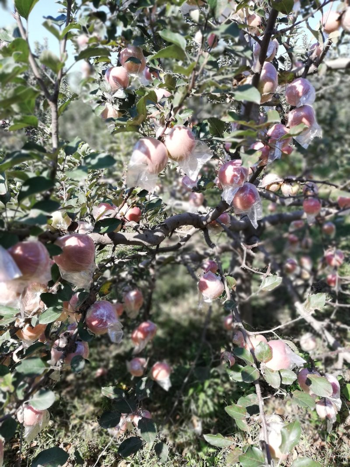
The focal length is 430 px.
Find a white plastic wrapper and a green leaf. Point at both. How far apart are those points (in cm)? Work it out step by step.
White plastic wrapper: pixel (235, 179), depth ≈ 115.5 cm
Green leaf: pixel (34, 187), depth ≈ 86.8 cm
Offset in the image plane ≈ 45.1 cm
Depth offset = 115.5 - 86.8 = 28.7 cm
Straight-line distance = sqrt(offset in the image plane^2 + depth offset^2) = sqrt(45.1^2 + 28.7^2) = 53.5 cm
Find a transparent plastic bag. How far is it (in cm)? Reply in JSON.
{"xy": [195, 159], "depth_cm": 115.4}
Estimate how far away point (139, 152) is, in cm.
105.3
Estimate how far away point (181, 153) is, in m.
1.092
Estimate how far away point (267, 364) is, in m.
1.193
